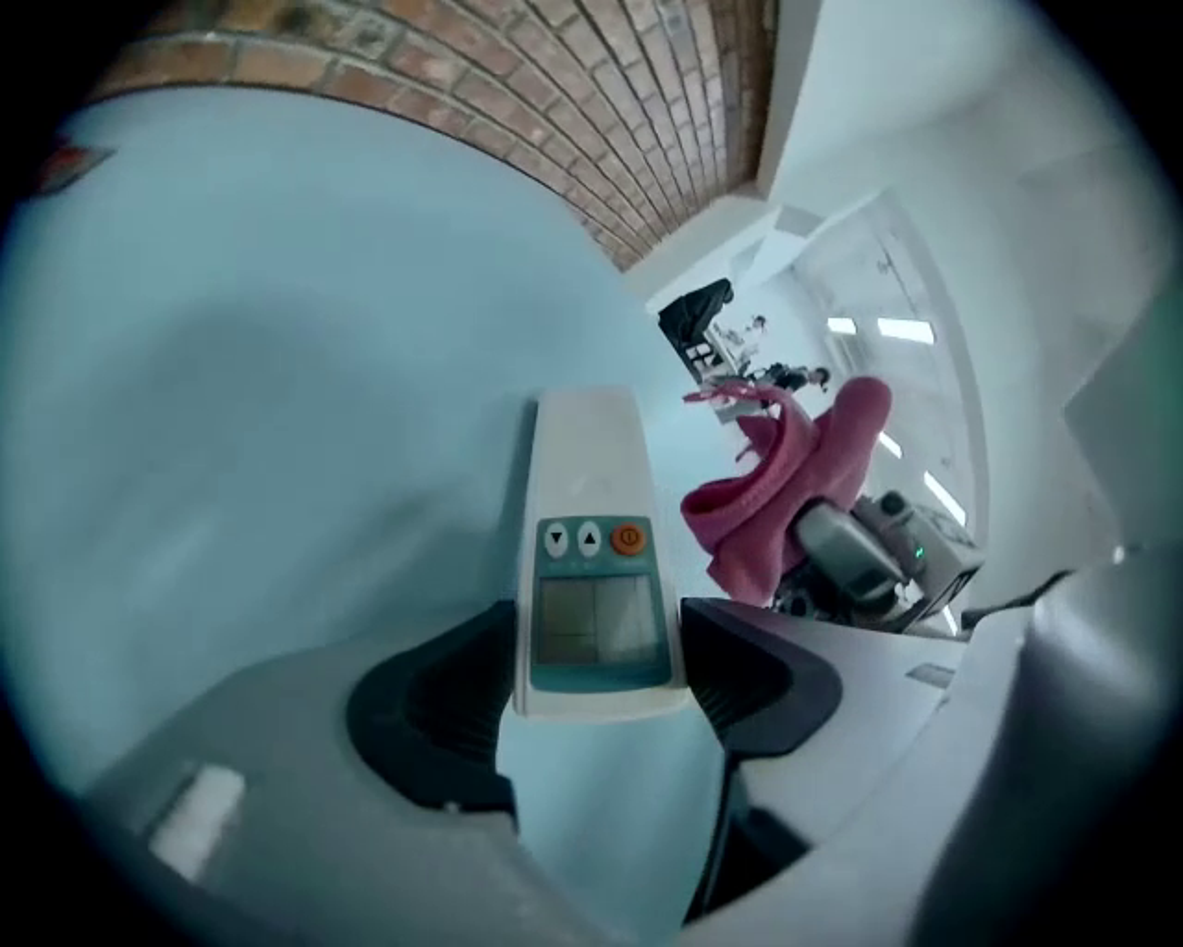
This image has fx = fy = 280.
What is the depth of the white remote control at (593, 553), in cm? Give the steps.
Real span ≈ 4.7 cm
Opposite edges: (520, 553), (657, 553)
Span in the image = 657 - 520 = 137 px
Depth = focal length * real span / span in the image = 280 * 4.7 / 137 = 9.6 cm
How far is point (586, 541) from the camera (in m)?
0.093
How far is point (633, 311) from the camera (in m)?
0.463
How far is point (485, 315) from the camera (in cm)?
16.0
